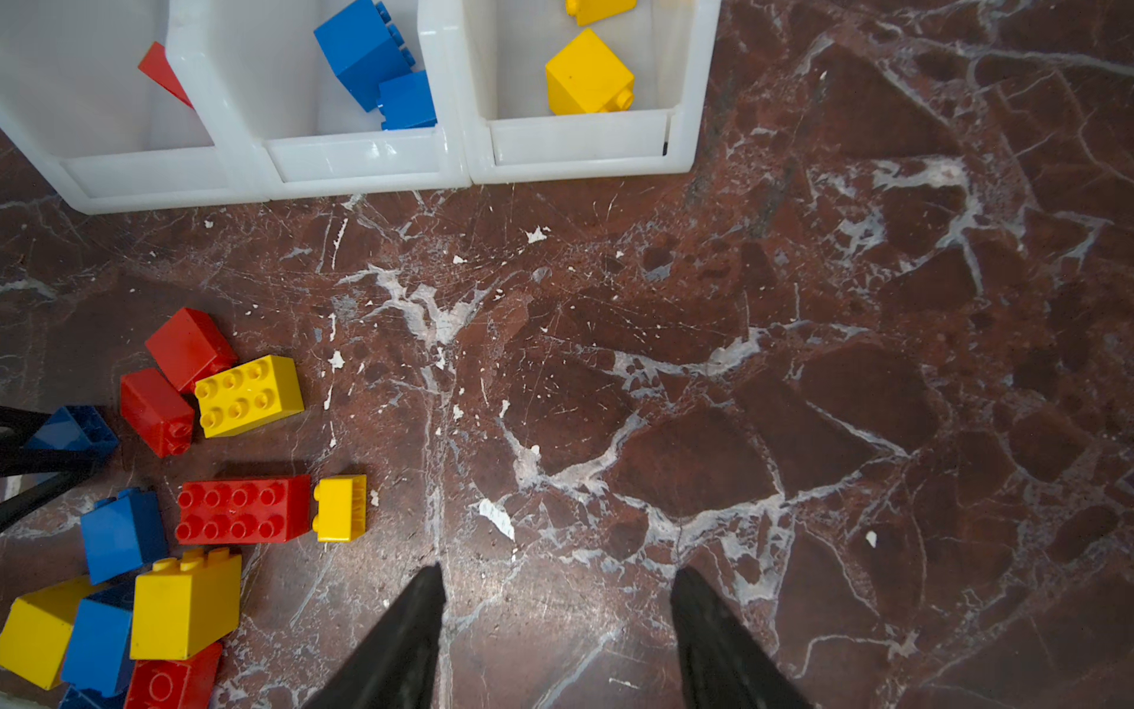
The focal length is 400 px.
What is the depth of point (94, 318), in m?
0.265
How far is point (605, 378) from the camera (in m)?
0.233
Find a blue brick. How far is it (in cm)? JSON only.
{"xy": [124, 535], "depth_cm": 23.0}
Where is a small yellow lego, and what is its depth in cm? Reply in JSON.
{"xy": [245, 397], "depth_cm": 23.0}
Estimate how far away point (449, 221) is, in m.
0.251
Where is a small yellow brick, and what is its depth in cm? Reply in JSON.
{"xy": [340, 493], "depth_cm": 22.3}
